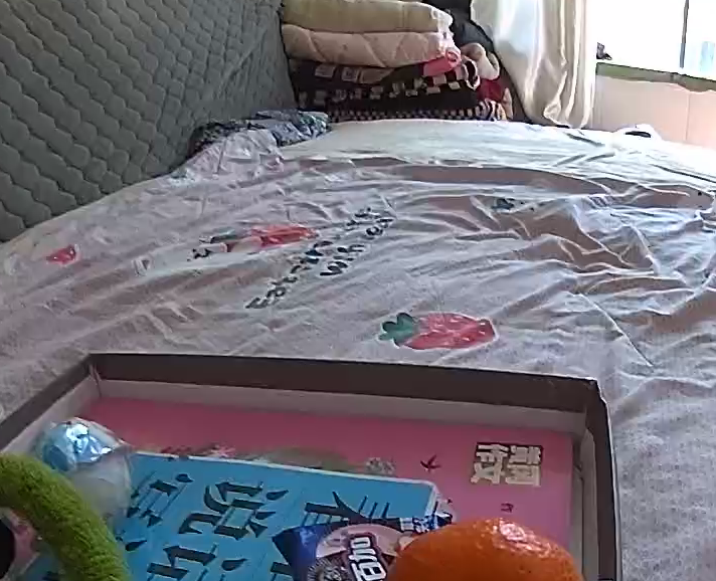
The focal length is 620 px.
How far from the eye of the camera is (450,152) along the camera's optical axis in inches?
45.50

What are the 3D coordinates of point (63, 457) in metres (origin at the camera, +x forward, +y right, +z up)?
(0.212, -0.115, -0.056)

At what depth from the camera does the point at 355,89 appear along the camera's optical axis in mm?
1872

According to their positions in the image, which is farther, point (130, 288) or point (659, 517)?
point (130, 288)

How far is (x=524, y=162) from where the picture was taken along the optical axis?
3.466 feet

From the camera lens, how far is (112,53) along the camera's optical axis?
1126 mm

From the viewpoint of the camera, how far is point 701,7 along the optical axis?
8.989 ft

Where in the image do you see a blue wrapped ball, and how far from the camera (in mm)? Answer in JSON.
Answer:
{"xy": [86, 447], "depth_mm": 222}

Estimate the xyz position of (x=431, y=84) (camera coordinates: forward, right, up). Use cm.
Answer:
(182.7, 19.8, 63.9)

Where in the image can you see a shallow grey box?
(599, 462)

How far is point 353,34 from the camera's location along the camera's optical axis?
1811 mm

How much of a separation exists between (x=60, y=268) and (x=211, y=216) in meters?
0.187

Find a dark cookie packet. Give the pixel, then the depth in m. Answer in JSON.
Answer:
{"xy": [333, 573], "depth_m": 0.174}

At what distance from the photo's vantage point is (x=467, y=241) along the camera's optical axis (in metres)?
0.580

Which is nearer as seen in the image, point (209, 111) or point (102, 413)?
point (102, 413)

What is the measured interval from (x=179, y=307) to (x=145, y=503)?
0.782 feet

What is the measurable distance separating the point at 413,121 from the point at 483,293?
4.440 feet

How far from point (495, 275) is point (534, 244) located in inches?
3.29

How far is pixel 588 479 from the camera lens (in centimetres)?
23.7

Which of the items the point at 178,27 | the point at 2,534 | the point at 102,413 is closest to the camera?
the point at 2,534
